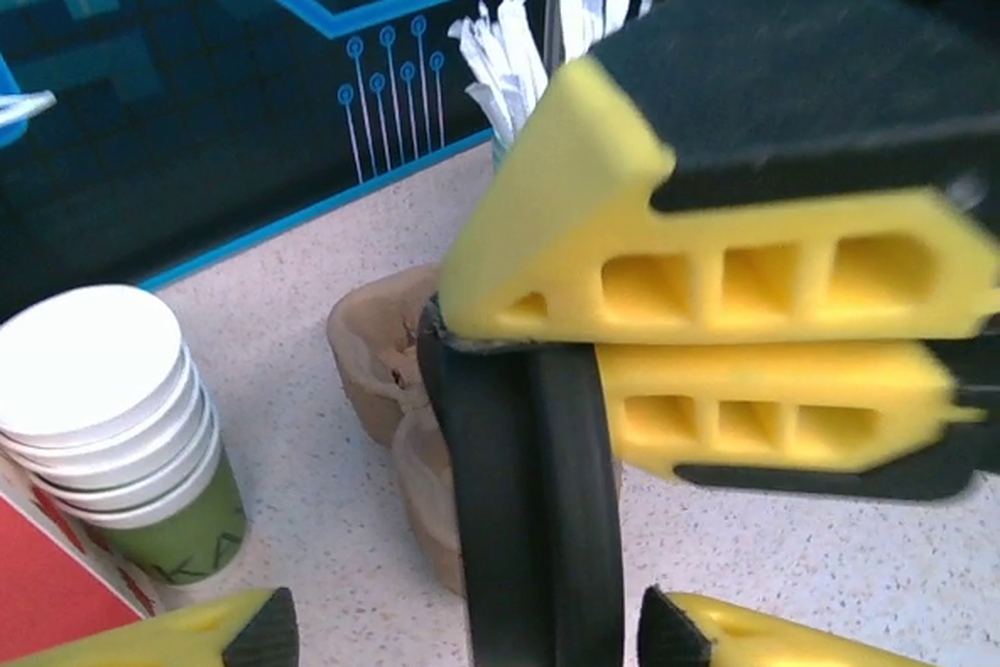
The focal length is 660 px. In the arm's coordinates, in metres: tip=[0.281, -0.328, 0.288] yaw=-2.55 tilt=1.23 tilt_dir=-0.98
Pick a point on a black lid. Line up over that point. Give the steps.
Black lid: pixel (531, 522)
Where the gripper would land: (468, 625)
Offset right in the image ~ 0.009 m
Offset up in the image ~ 0.011 m
Image right, in the arm's axes = (cos(yaw), sin(yaw)) = (cos(-2.55), sin(-2.55)) = (-0.830, -0.558)
Image up, in the arm's axes = (-sin(yaw), cos(yaw)) = (0.558, -0.830)
Move = offset right * image right + offset up * image up = 0.009 * (-0.830, -0.558) + 0.011 * (0.558, -0.830) = (-0.001, -0.014) m
Target = tip + move = (0.281, -0.328) + (-0.001, -0.014) = (0.280, -0.342) m
Length of the move = sqrt((-0.001)**2 + (-0.014)**2) = 0.014 m
Lined up before the move (within 0.02 m)? 0.014 < 0.02, so yes
